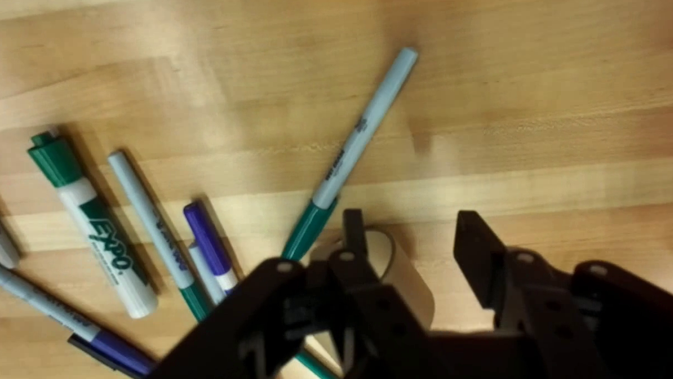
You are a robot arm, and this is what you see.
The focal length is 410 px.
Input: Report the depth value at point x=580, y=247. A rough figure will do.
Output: Point x=580, y=247 sits about 23 cm away.
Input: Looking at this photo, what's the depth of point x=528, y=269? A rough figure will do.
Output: Maybe 12 cm.
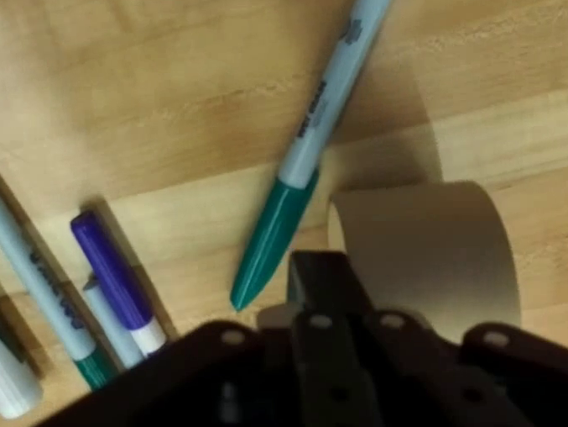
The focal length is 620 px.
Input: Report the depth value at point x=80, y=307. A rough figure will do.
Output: Point x=80, y=307 sits about 23 cm away.
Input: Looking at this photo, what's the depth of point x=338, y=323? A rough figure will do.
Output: Maybe 13 cm.
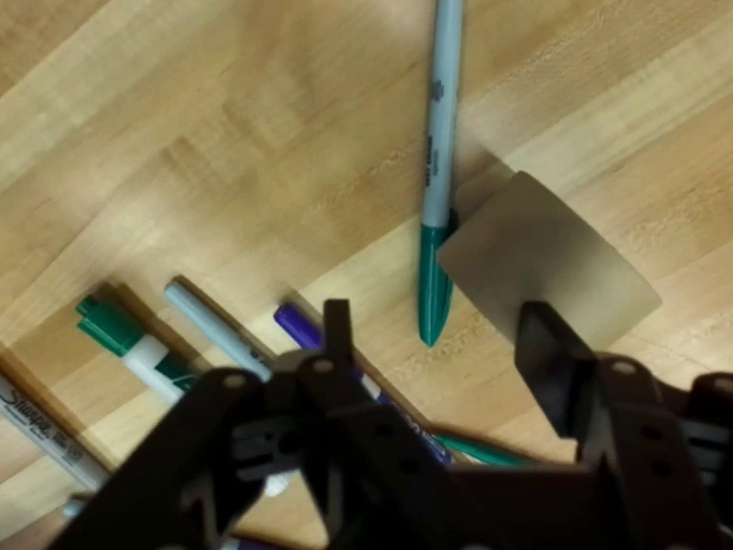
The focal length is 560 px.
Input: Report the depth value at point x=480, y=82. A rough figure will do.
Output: Point x=480, y=82 sits about 21 cm away.
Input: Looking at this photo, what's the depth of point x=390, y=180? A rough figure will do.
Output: Maybe 23 cm.
